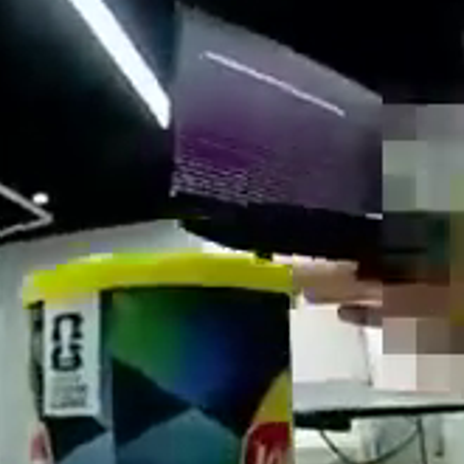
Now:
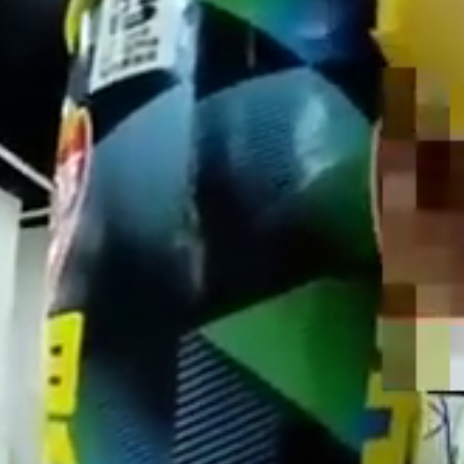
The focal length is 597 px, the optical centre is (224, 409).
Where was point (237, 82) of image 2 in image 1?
[144, 431]
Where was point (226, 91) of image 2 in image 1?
[136, 440]
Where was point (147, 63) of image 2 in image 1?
[80, 408]
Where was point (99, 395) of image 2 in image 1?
out of view
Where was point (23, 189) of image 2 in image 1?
out of view
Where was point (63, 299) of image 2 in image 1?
out of view
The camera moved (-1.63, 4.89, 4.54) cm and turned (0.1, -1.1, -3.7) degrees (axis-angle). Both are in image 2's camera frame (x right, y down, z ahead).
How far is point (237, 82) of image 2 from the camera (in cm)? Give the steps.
In image 1: (144, 431)
Lens distortion: too large to triangulate
Estimated depth ≈ 7.2 cm
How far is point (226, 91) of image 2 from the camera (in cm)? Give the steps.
In image 1: (136, 440)
Lens distortion: too large to triangulate
Estimated depth ≈ 7.2 cm
